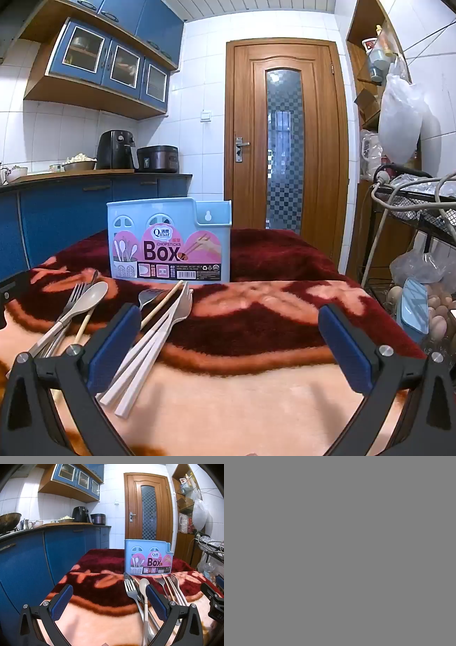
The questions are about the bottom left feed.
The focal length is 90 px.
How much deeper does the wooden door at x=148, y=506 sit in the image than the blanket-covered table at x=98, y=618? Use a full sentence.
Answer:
Along the depth axis, the wooden door at x=148, y=506 lies beyond the blanket-covered table at x=98, y=618 by 104.6 centimetres.
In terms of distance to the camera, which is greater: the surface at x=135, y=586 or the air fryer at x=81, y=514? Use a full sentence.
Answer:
Between the surface at x=135, y=586 and the air fryer at x=81, y=514, the one lying at greater depth is the air fryer at x=81, y=514.
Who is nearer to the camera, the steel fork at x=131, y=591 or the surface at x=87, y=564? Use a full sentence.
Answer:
Comparing the steel fork at x=131, y=591 and the surface at x=87, y=564, the smaller distance from the camera belongs to the steel fork at x=131, y=591.
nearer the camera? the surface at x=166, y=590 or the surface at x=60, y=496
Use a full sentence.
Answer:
In the depth comparison of the surface at x=166, y=590 and the surface at x=60, y=496, the closer one is the surface at x=166, y=590.
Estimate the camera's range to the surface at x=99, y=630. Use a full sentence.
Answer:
The camera is separated from the surface at x=99, y=630 by 10.3 centimetres.
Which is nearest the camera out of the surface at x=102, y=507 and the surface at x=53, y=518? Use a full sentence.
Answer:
Measured from the camera, the closer of the surface at x=102, y=507 and the surface at x=53, y=518 is the surface at x=53, y=518.
